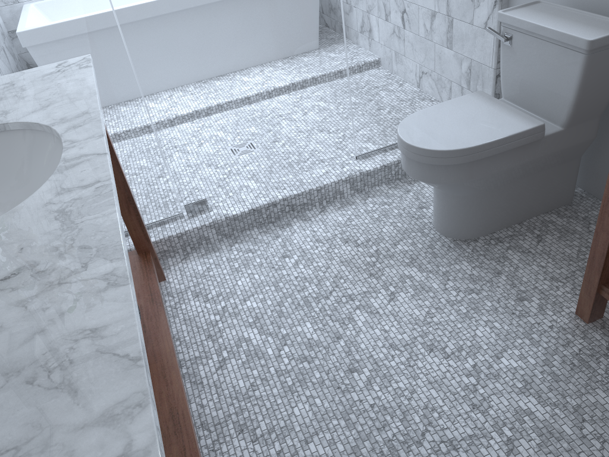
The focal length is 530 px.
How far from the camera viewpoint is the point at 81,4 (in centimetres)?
511

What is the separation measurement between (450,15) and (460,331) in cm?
368

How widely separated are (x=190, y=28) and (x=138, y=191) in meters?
1.61

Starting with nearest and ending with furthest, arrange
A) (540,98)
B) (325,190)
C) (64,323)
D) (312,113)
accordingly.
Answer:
(64,323) → (540,98) → (325,190) → (312,113)

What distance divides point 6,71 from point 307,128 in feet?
9.26

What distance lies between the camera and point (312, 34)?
16.6ft

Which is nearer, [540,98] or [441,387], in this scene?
[441,387]

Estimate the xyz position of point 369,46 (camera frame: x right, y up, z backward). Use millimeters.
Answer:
(628, 1759, -5090)

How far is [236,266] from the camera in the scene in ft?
6.98

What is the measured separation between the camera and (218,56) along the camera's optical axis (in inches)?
189

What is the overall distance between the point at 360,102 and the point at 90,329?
421 cm

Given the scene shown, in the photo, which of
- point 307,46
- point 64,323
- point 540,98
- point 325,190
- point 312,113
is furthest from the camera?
point 307,46

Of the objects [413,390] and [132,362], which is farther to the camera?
[413,390]

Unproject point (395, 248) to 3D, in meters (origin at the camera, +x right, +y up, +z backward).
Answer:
(0.36, -0.08, -2.08)

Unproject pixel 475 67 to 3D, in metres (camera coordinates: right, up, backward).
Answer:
(1.53, 1.44, -4.71)

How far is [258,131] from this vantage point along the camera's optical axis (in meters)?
4.30

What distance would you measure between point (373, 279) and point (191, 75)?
3.49 meters

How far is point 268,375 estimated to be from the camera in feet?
5.49

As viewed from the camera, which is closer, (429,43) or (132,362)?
(132,362)

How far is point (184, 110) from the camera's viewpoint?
4.49 metres

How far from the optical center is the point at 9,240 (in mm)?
890

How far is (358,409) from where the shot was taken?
5.03 ft

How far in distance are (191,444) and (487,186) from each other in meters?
1.31
